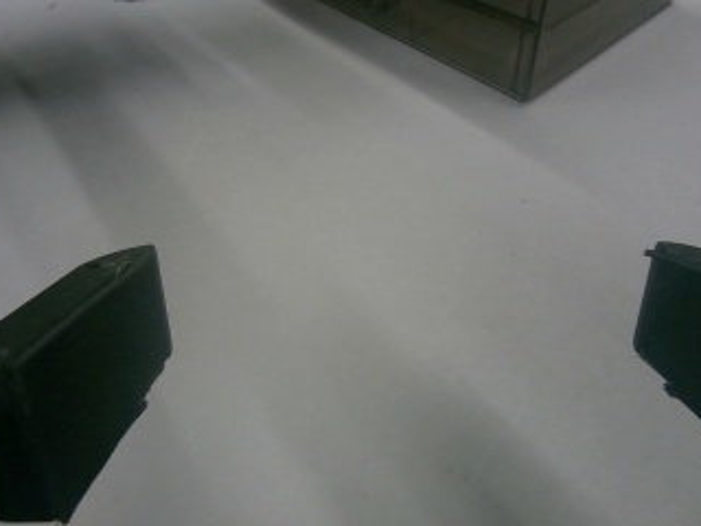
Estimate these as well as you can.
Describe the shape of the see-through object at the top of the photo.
It is boxy, with flat sides and a sharp corner pointing toward the camera.

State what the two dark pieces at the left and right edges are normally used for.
They look like gripper fingers, which are used for grasping and holding objects.

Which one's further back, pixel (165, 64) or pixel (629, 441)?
Pixel (165, 64)

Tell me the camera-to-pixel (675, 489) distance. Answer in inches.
4.8 in

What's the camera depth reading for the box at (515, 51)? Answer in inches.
8.4 in

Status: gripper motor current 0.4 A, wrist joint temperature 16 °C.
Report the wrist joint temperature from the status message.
16 °C

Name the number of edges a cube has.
A cube has twelve edges.

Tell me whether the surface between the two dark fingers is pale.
Yes, the surface between them is a pale whitish grey.

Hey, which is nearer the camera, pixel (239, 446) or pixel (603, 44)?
Pixel (239, 446)

